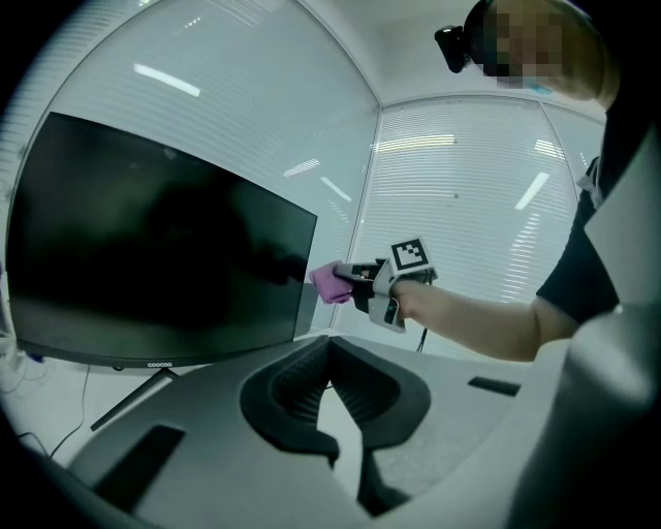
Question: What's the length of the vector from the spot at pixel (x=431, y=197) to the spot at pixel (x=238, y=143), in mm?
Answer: 810 millimeters

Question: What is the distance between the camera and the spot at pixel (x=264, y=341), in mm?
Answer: 333 millimeters

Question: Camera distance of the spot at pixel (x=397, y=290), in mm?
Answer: 250 millimeters

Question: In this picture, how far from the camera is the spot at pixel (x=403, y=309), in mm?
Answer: 246 millimeters

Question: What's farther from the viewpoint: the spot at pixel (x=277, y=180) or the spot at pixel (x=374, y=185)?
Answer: the spot at pixel (x=374, y=185)

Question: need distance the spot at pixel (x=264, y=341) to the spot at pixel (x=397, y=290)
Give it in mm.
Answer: 313 millimeters

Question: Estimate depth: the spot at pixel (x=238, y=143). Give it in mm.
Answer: 335 millimeters

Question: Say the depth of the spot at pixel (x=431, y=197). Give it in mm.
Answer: 646 millimeters

